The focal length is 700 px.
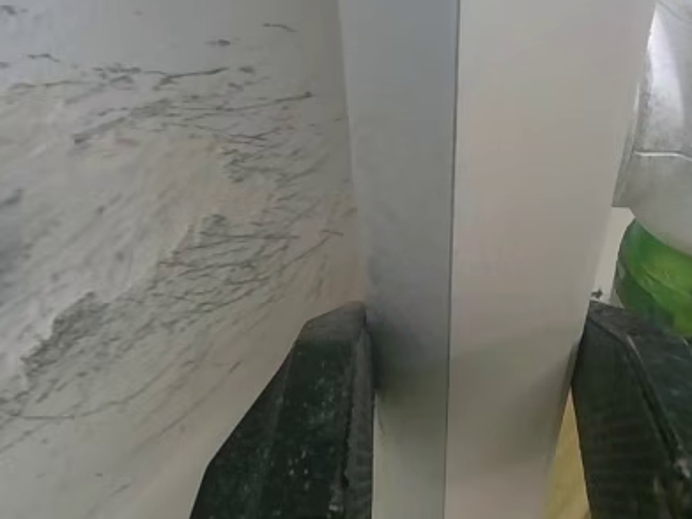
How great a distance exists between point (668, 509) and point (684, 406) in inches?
0.40

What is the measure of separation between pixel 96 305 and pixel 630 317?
89mm

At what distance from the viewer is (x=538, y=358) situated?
84 mm

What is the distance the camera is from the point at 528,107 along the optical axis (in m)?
0.07

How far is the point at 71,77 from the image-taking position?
0.10 metres

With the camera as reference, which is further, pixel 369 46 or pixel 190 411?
pixel 190 411

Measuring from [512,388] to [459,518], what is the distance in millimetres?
28

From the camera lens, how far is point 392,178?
7.3 centimetres

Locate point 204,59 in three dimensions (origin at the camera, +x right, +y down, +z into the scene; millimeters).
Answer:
(-23, -32, 117)

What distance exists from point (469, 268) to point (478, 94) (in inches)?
0.76

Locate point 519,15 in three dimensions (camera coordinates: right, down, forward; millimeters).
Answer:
(15, -22, 61)

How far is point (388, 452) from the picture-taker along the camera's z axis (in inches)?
3.96

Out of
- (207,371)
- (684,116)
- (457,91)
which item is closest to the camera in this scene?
(457,91)

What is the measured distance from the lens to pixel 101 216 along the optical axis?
118mm

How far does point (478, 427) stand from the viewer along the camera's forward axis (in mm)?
92

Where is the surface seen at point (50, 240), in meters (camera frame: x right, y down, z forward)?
(-0.046, -0.003, 0.114)

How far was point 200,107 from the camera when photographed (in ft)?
0.40

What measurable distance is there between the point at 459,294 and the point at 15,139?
0.216 feet

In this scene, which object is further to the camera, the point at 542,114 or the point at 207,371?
the point at 207,371

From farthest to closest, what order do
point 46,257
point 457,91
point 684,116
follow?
point 46,257 > point 684,116 > point 457,91

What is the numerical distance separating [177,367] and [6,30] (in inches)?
3.07

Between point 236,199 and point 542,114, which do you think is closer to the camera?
point 542,114

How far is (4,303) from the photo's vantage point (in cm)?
11.4
